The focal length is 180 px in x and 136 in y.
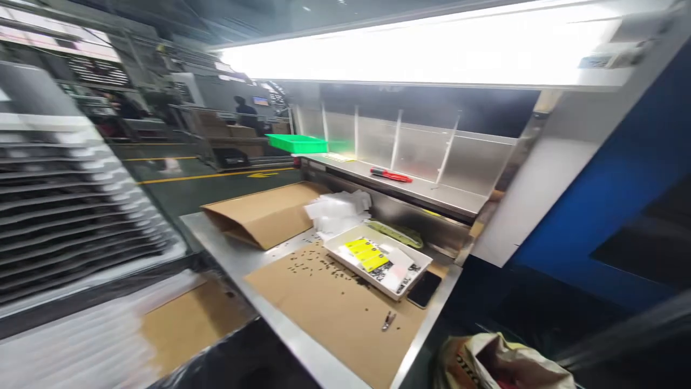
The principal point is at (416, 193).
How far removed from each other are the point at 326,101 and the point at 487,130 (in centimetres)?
72.8

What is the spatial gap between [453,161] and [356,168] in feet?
1.610

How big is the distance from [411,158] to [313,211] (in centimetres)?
54.6

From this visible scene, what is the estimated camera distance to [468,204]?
0.635 meters

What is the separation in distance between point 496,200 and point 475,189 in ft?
0.265

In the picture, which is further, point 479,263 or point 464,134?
point 479,263

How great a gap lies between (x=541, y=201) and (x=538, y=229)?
134mm

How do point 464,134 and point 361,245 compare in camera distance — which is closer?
point 464,134

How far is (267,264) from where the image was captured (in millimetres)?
638

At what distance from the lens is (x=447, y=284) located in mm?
649

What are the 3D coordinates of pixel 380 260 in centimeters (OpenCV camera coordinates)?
(-13.9, 34.5, 68.6)

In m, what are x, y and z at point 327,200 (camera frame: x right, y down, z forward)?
(-0.423, 0.048, 0.838)

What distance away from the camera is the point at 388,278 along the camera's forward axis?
24.00 inches

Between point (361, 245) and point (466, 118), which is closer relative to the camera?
point (466, 118)

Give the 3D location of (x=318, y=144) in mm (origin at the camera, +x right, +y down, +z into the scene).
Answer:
(-469, -311, 843)

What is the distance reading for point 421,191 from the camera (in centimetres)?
70.6

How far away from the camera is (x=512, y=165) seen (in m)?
0.504

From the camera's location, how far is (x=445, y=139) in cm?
57.6

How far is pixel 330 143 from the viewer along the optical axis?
0.881 meters

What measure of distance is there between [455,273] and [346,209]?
60.3 cm

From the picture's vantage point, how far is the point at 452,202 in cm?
66.3
